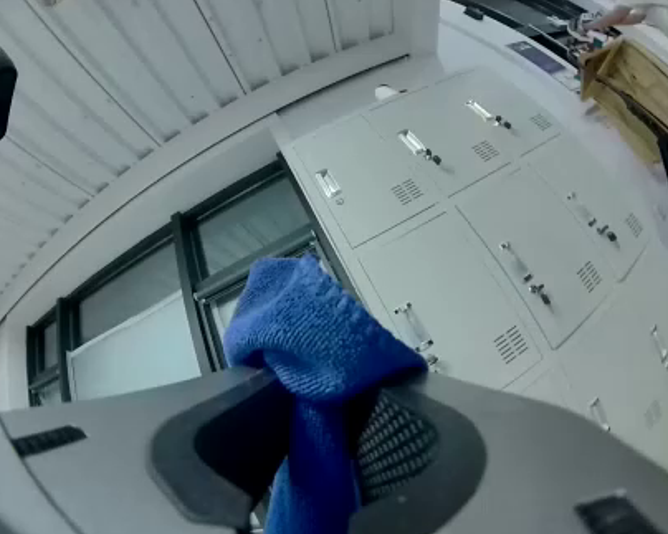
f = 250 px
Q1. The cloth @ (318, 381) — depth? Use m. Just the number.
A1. 0.088

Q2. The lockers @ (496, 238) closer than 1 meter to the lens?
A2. Yes

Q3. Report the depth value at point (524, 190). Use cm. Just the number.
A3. 58.1

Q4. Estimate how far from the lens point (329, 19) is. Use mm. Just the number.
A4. 1263

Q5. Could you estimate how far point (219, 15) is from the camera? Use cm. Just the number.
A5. 97.6

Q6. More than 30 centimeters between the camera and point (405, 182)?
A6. Yes

